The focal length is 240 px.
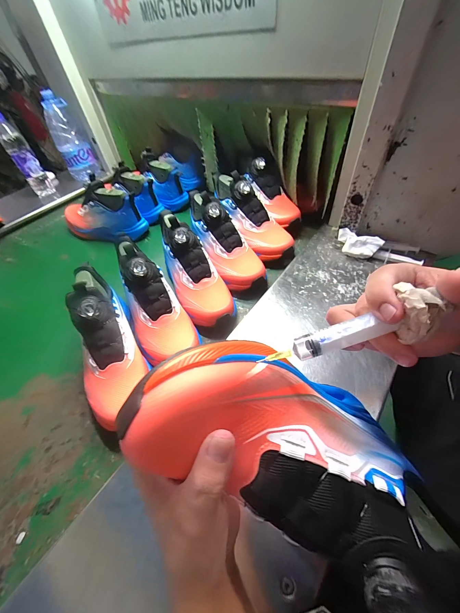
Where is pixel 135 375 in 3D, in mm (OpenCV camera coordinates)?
(-141, 104, 364)

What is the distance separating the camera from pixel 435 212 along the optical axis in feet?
1.507

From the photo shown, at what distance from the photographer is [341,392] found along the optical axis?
253 millimetres

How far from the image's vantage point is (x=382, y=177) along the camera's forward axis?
0.469 metres

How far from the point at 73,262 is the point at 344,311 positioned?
2.338 feet

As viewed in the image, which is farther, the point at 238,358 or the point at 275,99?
the point at 275,99

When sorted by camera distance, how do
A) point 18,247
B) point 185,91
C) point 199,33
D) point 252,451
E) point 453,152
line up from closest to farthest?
point 252,451 < point 453,152 < point 199,33 < point 185,91 < point 18,247

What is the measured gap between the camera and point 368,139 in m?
0.411

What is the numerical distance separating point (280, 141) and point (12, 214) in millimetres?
1358

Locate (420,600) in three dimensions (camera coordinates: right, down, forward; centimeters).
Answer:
(9.5, 14.6, 12.0)

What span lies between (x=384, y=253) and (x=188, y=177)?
2.083 ft

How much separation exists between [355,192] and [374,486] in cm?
49.3

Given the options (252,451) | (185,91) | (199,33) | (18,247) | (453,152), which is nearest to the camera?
(252,451)

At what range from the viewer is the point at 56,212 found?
81.7 cm

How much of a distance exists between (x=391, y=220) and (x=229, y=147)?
456mm

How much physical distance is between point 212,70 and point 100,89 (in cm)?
43.4

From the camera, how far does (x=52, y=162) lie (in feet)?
4.213

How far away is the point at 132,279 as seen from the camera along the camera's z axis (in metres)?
0.399

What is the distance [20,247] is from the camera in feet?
2.350

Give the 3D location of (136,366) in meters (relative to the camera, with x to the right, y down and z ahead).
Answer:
(-0.142, 0.092, 0.370)

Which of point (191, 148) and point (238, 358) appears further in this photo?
point (191, 148)

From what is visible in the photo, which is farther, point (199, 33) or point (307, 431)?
point (199, 33)

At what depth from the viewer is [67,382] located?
0.424 meters
